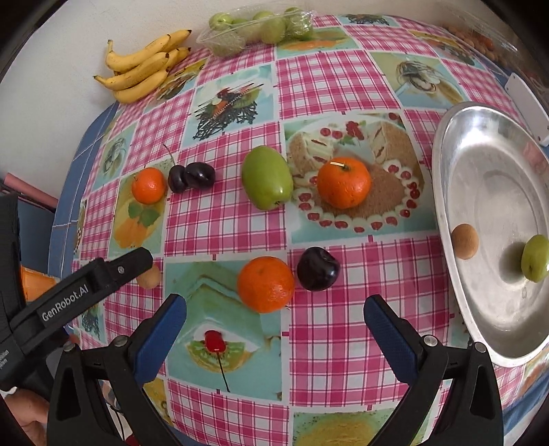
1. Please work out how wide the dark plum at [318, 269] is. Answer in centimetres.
Something like 2.7 centimetres.
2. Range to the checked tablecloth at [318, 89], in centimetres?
18.0 centimetres.
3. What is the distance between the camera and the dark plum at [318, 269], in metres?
0.124 metres, roughly.
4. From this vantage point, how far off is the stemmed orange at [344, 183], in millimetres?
I'd estimate 123 millimetres.
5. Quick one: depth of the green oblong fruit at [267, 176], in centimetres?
It's 13.6 centimetres away.
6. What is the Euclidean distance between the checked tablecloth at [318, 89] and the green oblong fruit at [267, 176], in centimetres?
Around 13.4 centimetres, point to point.
